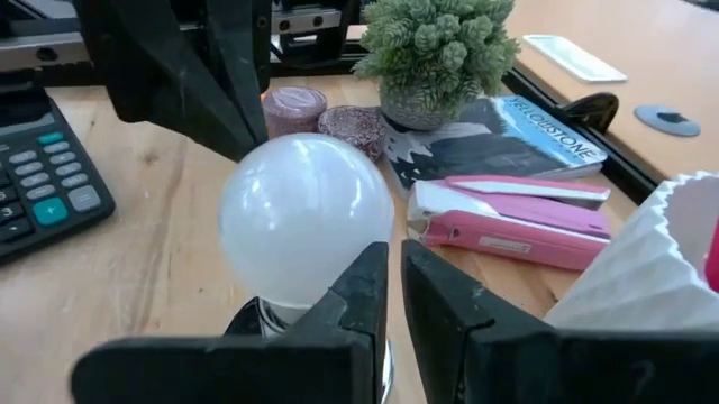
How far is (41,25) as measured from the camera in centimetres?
14.2

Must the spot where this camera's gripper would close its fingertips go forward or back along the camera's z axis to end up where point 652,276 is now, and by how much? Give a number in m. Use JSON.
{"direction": "forward", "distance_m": 0.023}

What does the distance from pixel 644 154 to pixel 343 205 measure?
0.453 m

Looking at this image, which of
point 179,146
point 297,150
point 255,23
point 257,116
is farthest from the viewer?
point 179,146

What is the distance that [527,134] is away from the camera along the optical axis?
15.57 inches

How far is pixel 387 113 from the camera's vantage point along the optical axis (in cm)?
38.2

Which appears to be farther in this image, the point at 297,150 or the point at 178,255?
the point at 178,255

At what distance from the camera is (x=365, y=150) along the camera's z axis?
0.326 meters

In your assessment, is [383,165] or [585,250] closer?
[585,250]

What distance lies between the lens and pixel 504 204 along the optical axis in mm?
280

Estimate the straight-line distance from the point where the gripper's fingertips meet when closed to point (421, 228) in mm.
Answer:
171

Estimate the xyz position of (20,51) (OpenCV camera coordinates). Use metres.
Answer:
(-0.129, -0.056, 0.138)

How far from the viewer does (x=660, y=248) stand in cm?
13.3

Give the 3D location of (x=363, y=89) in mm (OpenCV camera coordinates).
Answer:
(5, -141, 467)

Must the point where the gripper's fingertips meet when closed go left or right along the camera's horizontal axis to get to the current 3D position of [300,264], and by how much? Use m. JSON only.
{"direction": "left", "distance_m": 0.027}

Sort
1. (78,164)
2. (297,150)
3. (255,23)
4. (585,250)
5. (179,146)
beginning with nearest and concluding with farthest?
(297,150) < (255,23) < (585,250) < (78,164) < (179,146)

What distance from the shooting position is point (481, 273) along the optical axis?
270 mm

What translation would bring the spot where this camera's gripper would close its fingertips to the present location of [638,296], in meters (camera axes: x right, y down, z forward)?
(0.095, 0.018, 0.028)

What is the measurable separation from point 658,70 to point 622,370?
0.779 meters

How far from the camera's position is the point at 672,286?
124 mm

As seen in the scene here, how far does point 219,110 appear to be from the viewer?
0.436 ft

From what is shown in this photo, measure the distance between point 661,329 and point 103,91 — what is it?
52.4 centimetres

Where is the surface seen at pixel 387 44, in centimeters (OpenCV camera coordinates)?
(2.3, -12.9, 30.3)

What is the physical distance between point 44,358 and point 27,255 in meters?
0.088

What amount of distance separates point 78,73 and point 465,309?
20.20 inches

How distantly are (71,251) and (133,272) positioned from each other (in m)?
0.052
